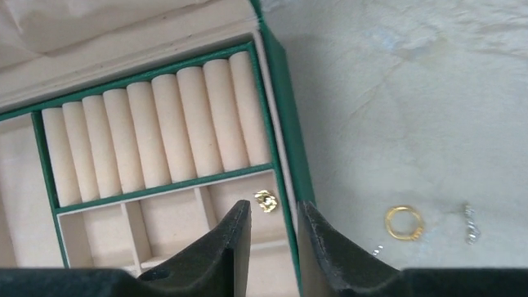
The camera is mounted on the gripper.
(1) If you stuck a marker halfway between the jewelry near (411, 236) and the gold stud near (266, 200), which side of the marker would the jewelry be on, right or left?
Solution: right
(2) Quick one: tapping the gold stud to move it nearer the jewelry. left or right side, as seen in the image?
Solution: left
